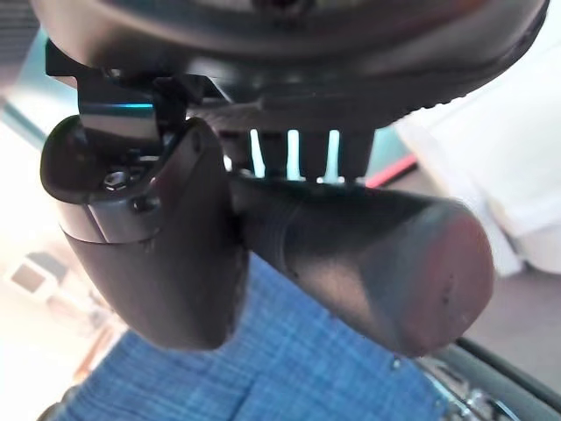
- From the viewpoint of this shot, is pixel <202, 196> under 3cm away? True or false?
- False
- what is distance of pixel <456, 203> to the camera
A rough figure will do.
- ~6cm
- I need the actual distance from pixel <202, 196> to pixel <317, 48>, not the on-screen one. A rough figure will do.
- ~4cm
